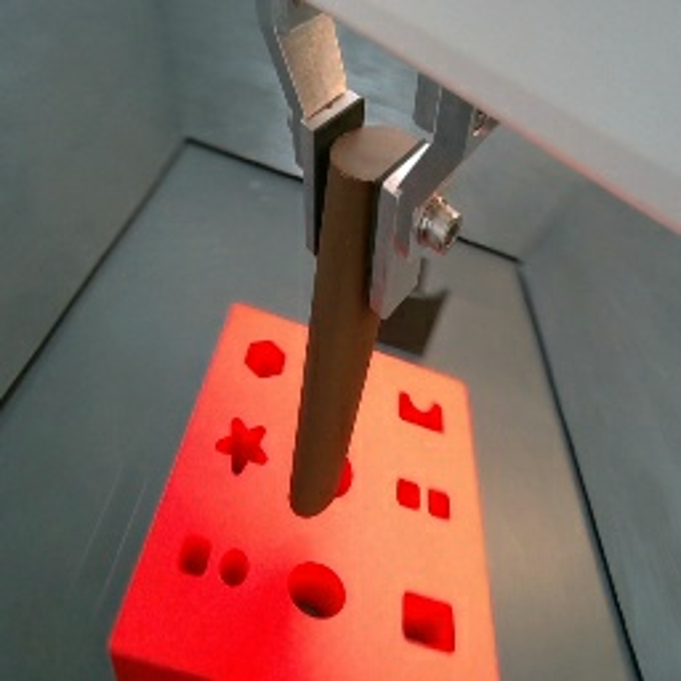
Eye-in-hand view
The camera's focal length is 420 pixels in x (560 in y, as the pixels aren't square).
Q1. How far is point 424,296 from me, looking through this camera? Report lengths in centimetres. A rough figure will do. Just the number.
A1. 45

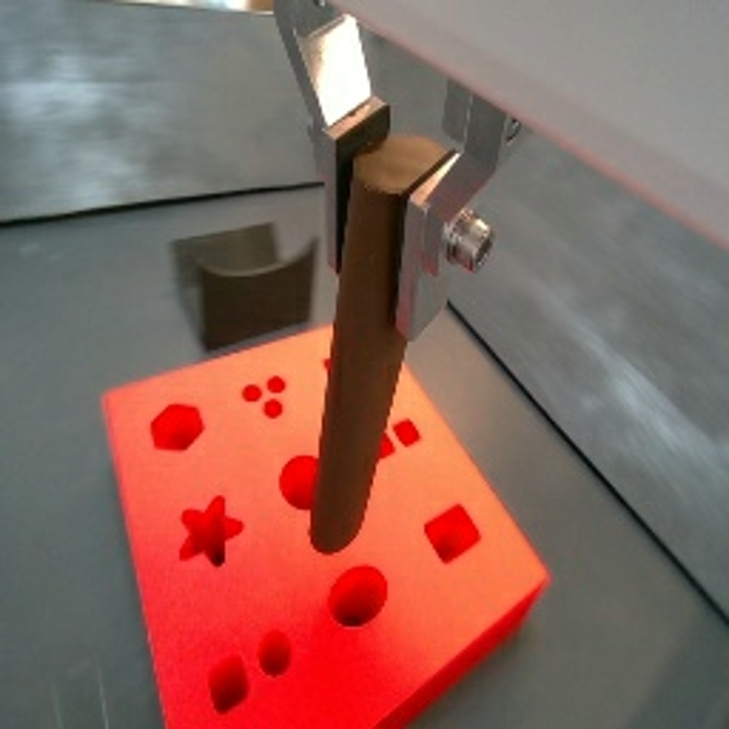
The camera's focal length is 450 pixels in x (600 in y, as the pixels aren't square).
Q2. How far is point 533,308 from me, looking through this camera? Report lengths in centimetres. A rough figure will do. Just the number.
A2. 49

